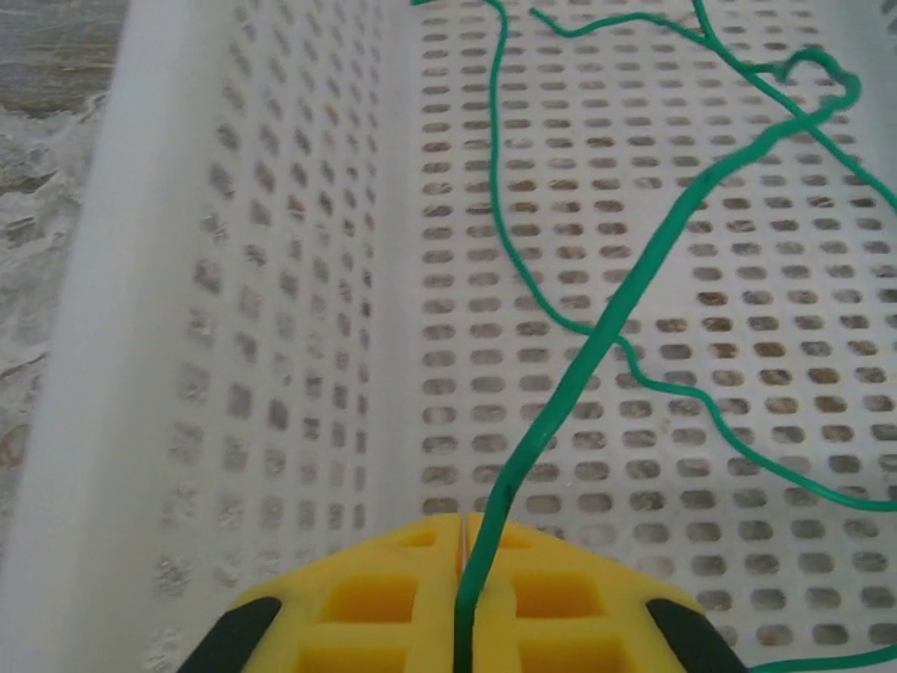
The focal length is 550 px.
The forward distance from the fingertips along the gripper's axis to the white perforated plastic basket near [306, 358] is 0.049 metres.
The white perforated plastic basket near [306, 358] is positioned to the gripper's left.
